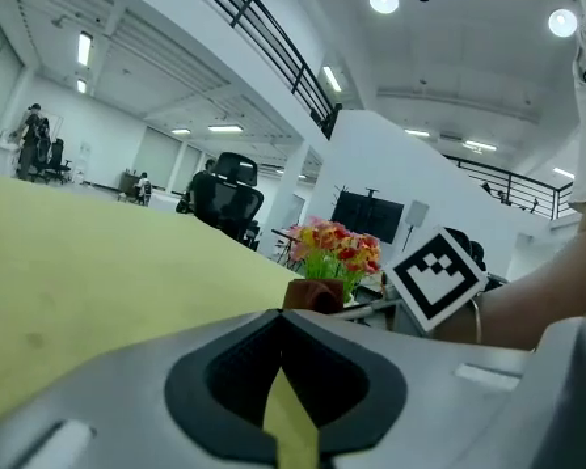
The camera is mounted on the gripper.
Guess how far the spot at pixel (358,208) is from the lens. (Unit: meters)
3.51 metres
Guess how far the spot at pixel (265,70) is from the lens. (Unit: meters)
2.17 metres
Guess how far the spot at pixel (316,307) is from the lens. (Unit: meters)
0.22 metres
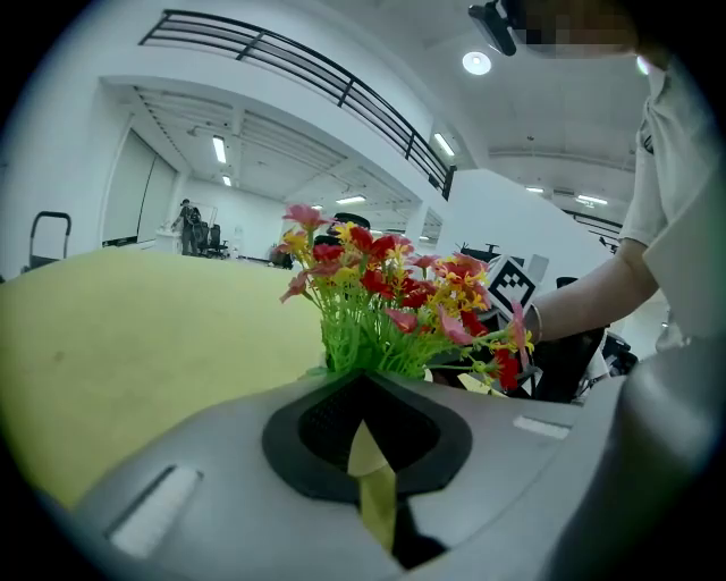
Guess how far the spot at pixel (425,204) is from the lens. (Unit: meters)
3.25 metres
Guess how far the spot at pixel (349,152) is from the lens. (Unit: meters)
2.18 metres
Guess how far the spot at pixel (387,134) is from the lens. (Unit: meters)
2.38 metres
